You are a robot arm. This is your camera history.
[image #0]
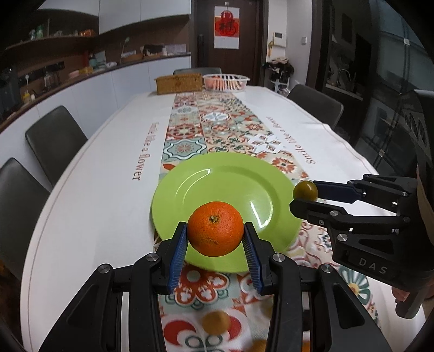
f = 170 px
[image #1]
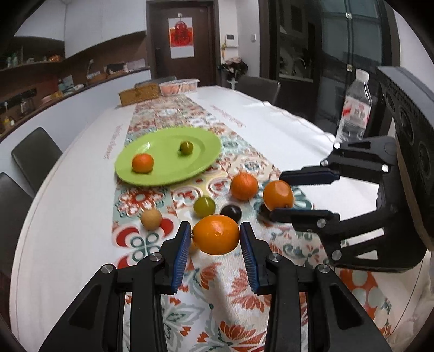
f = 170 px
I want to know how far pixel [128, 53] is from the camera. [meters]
Roughly 1.373 metres
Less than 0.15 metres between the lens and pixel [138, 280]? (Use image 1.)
Yes
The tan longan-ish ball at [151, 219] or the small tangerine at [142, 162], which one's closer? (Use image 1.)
The tan longan-ish ball
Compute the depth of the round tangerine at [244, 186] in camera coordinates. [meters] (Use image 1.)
Roughly 0.218 metres
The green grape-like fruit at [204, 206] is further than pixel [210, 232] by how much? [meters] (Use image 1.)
Roughly 0.090 metres
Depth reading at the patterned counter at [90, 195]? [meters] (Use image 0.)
Roughly 0.261 metres
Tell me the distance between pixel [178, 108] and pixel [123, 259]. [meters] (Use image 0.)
Roughly 0.571 metres
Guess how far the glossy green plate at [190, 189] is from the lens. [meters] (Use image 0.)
Roughly 0.264 metres
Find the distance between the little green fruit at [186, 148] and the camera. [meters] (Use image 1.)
Roughly 0.313 metres
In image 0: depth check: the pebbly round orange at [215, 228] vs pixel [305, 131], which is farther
Pixel [305, 131]
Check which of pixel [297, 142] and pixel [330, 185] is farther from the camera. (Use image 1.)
Pixel [297, 142]
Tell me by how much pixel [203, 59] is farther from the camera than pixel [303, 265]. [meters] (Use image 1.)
Roughly 1.778 metres
